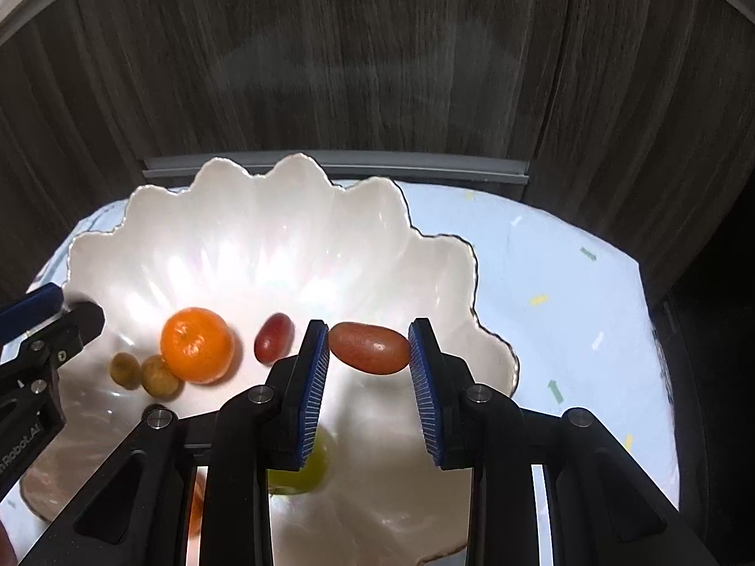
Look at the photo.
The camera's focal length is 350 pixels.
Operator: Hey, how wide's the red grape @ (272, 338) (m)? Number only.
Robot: 0.02
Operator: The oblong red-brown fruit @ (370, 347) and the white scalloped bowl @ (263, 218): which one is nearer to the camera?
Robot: oblong red-brown fruit
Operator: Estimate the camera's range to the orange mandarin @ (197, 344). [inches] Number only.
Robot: 7
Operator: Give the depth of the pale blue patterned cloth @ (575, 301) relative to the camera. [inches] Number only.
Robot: 8
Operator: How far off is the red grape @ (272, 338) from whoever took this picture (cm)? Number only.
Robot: 19
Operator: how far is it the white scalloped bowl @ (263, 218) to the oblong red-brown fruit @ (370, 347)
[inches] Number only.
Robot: 6
